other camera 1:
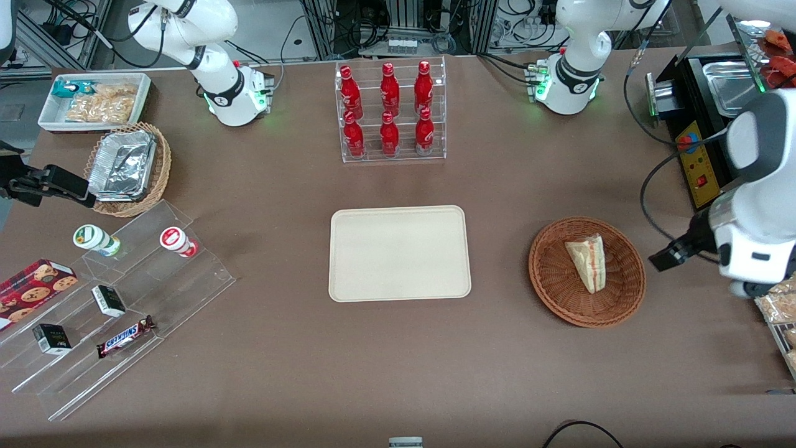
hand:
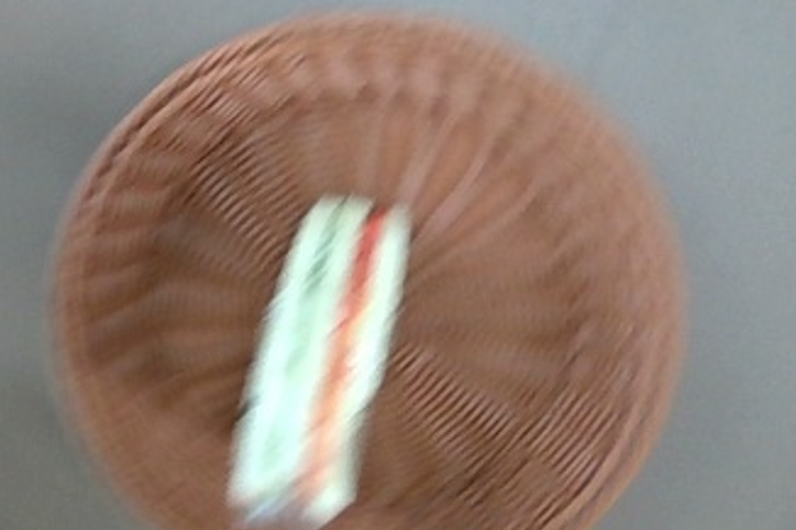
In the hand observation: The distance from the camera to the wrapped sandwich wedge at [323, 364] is 41.8 cm.
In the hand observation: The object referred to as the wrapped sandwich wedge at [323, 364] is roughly 15.5 cm long.
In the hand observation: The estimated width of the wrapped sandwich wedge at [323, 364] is 5.8 cm.
